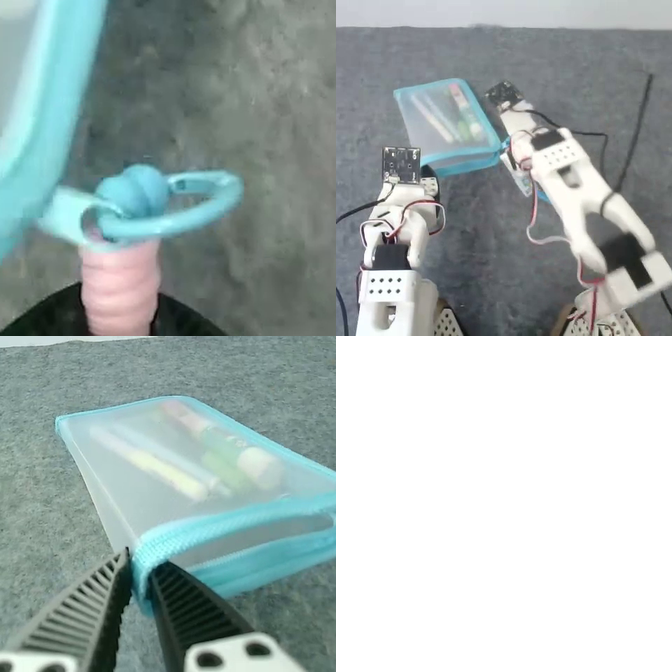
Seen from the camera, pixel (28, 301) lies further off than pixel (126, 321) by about 3.9 cm.
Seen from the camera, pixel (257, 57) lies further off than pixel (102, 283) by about 5.0 cm.
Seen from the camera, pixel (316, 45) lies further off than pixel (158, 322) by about 4.7 cm.
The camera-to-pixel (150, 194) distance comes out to 11.6 cm.
